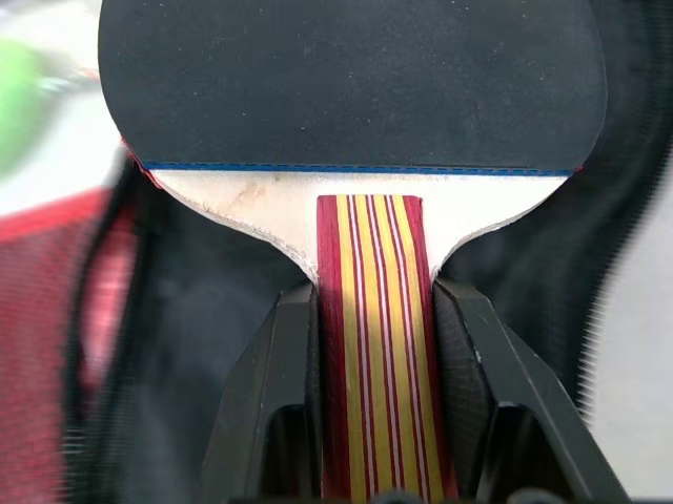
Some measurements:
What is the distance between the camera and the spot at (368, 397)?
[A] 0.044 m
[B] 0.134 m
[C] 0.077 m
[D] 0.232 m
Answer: [C] 0.077 m
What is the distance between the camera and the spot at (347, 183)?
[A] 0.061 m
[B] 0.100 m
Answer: [B] 0.100 m
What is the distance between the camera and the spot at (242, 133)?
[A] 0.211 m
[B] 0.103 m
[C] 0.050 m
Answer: [B] 0.103 m
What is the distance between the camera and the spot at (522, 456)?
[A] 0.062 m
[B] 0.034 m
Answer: [A] 0.062 m
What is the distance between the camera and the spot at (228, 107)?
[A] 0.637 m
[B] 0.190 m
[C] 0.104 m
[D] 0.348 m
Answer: [C] 0.104 m
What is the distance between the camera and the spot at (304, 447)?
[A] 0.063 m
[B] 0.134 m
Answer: [A] 0.063 m
